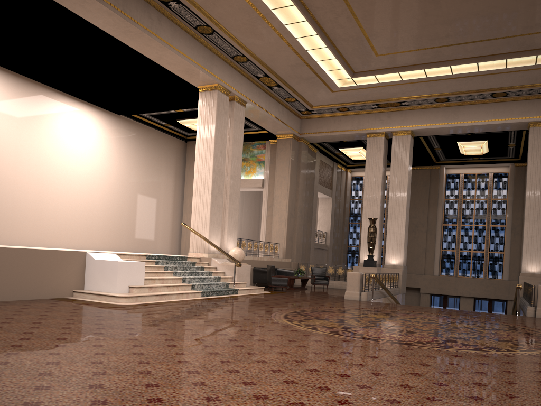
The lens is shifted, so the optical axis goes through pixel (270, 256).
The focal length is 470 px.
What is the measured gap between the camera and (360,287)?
13520 millimetres

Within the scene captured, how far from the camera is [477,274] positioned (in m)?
23.6

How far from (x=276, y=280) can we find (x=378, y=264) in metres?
5.45

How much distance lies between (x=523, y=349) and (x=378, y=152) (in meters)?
13.3

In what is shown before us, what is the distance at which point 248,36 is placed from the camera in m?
13.2

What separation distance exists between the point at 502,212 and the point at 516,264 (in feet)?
8.86

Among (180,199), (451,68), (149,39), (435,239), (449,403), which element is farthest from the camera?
(435,239)

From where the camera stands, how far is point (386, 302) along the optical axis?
15.7 meters

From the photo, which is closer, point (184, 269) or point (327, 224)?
point (184, 269)

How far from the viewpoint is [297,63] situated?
14849 mm

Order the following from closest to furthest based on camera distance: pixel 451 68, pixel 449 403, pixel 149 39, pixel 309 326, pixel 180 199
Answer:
pixel 449 403, pixel 309 326, pixel 149 39, pixel 451 68, pixel 180 199

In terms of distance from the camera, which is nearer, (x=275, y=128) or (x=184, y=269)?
(x=184, y=269)

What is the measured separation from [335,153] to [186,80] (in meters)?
10.8

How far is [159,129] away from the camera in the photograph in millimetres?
20231

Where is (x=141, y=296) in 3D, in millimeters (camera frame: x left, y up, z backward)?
(2655, -822, -9606)

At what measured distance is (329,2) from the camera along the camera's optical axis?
11.5 m

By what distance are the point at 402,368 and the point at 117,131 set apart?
16570 millimetres

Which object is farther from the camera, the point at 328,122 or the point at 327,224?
the point at 327,224

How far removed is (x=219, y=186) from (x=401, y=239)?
25.1 ft

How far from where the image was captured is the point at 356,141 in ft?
68.4

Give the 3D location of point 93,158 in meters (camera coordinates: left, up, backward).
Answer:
(6.61, 3.66, -17.35)

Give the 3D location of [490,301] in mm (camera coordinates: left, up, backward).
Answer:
(-10797, -2213, -22839)

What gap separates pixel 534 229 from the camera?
1614 centimetres
